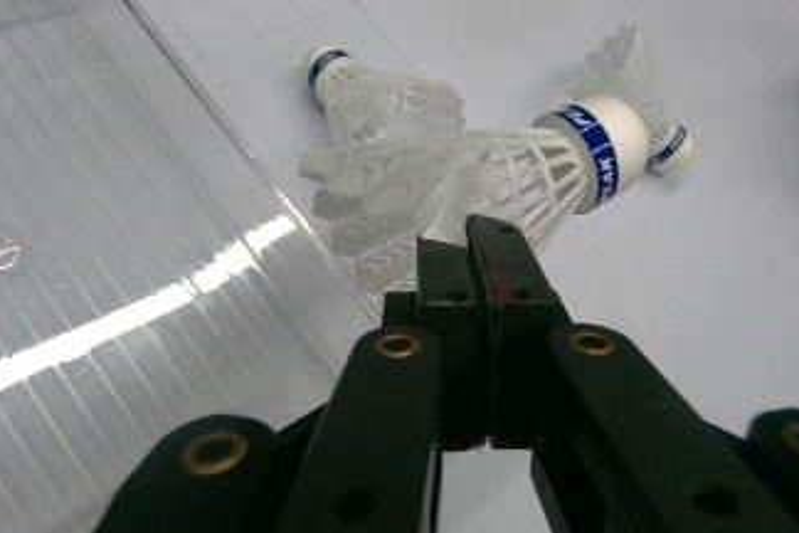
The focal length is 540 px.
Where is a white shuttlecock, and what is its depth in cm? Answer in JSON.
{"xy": [615, 70], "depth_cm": 25.5}
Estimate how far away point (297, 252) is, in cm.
23.3
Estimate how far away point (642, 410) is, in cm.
6.6
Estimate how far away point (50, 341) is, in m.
0.194
